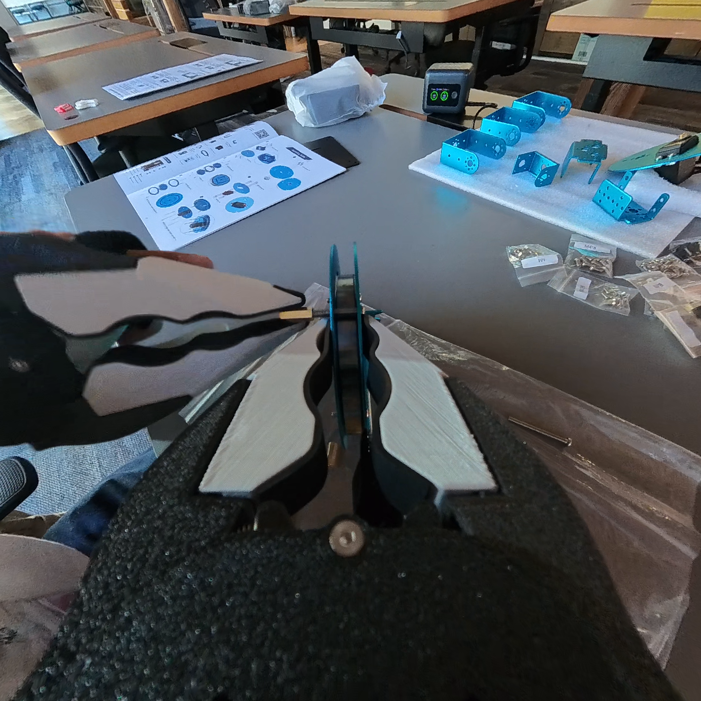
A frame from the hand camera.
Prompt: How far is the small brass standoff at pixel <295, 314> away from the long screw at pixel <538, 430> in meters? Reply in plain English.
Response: Looks like 0.178 m.

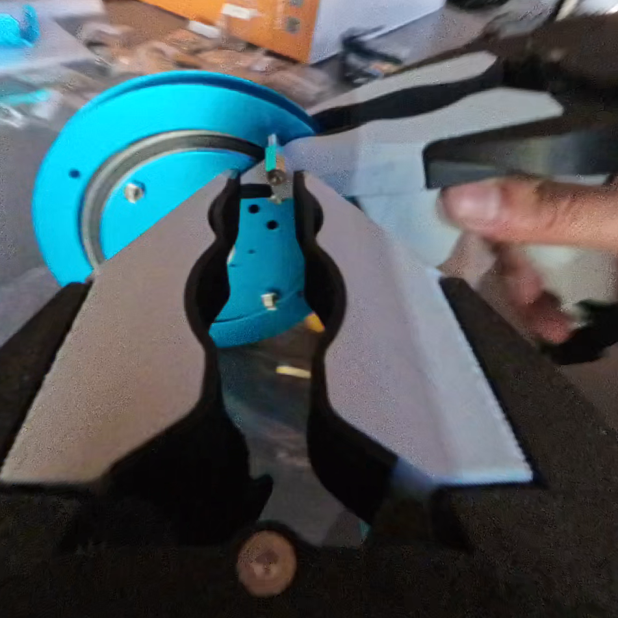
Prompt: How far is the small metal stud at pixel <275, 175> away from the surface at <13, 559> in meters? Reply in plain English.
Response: Looks like 0.120 m.

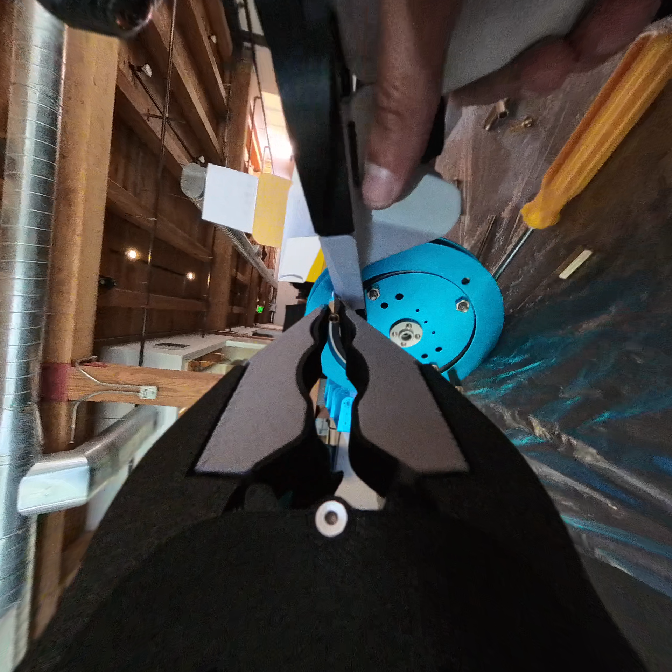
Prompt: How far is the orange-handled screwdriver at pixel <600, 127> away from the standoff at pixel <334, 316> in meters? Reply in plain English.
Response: Looks like 0.135 m.

